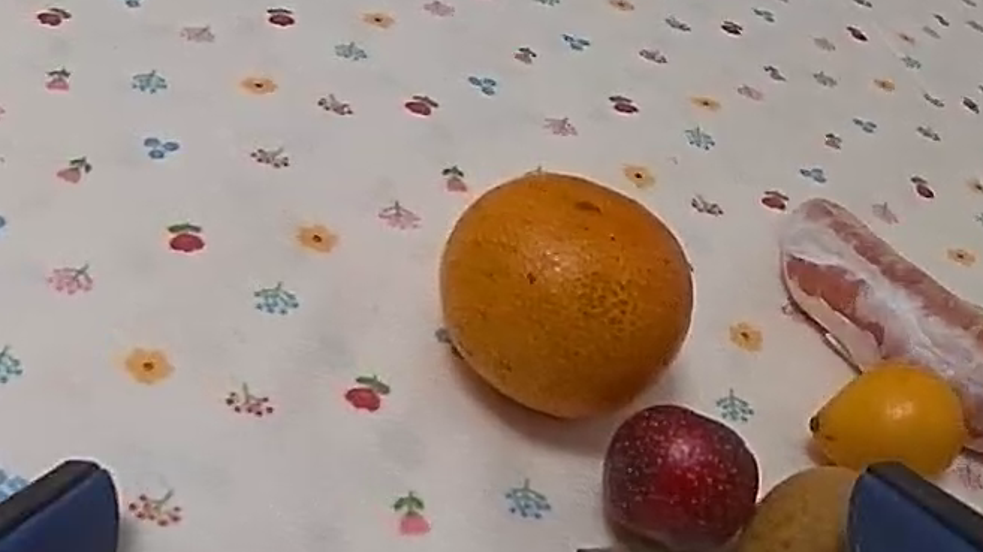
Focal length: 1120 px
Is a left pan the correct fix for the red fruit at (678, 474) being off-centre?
No.

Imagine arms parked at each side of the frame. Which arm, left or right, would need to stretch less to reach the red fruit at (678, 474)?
Right.

